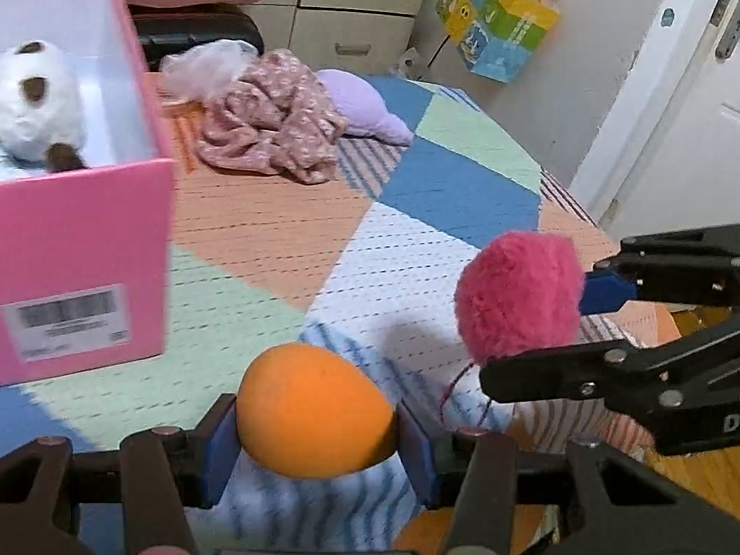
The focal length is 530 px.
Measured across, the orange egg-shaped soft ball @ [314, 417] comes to 4.5 cm.
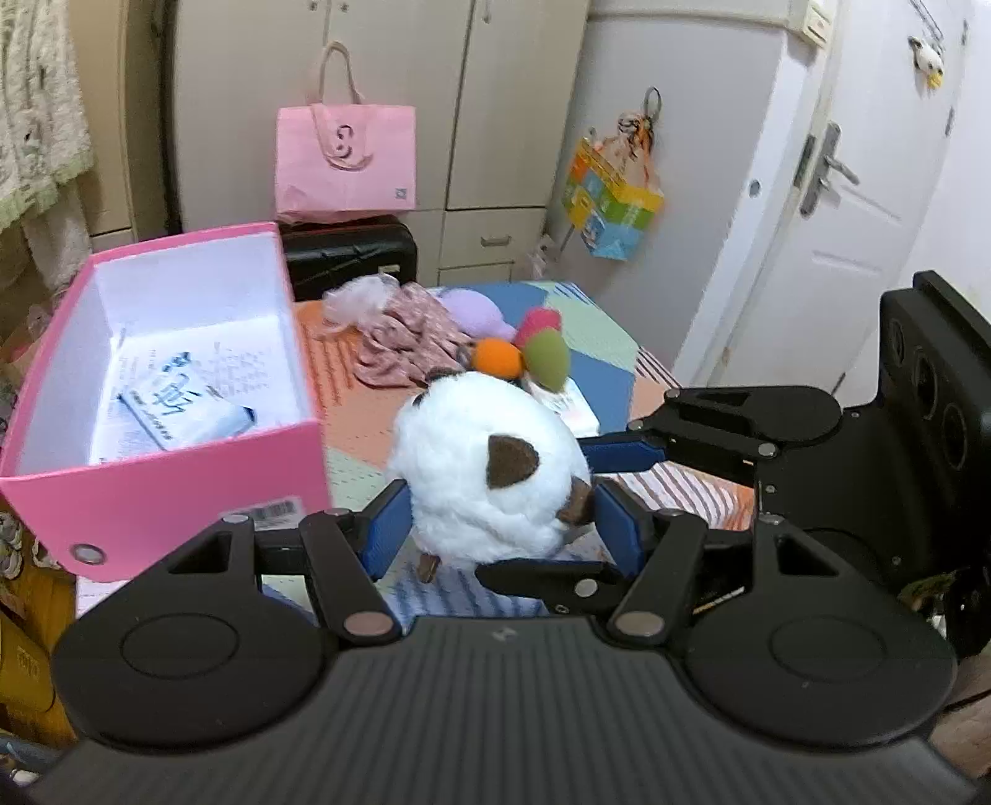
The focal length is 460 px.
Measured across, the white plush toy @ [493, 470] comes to 6.3 cm.
